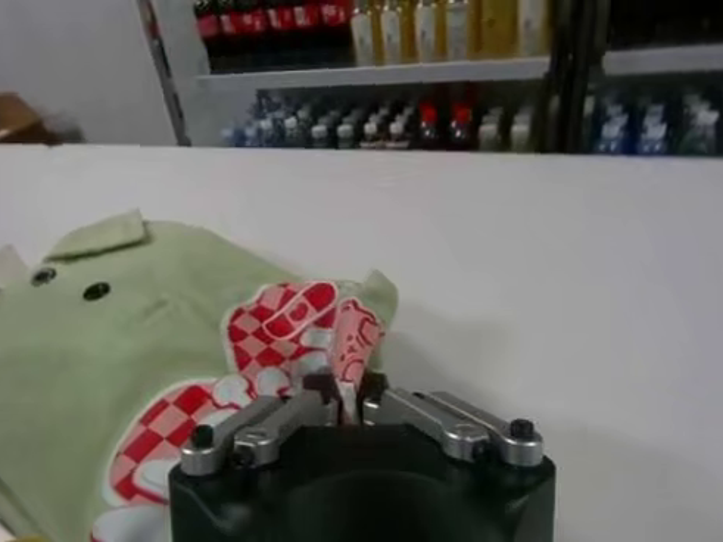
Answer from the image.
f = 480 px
The camera is separated from pixel column 309, row 137 by 1309 mm.
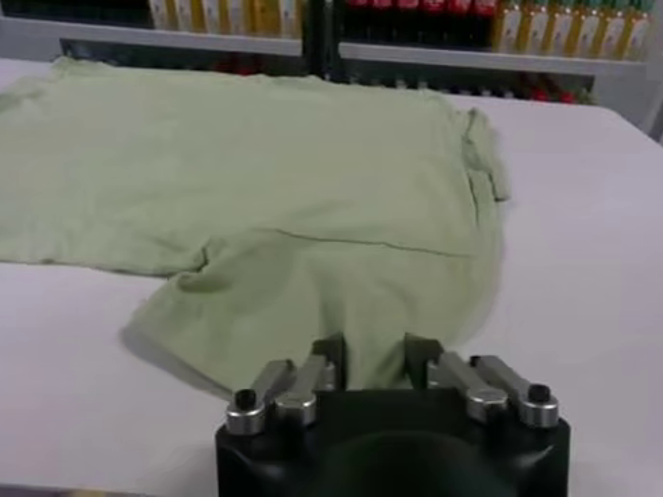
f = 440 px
The camera is separated from pixel column 37, row 188 by 360 mm.
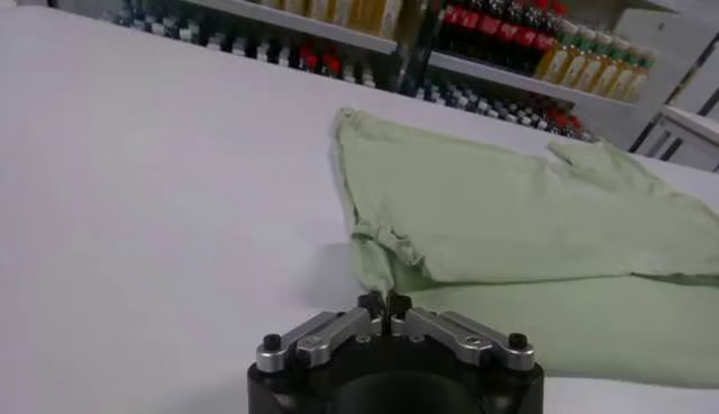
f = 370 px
The camera is separated from pixel column 519, row 50 by 1232 mm.
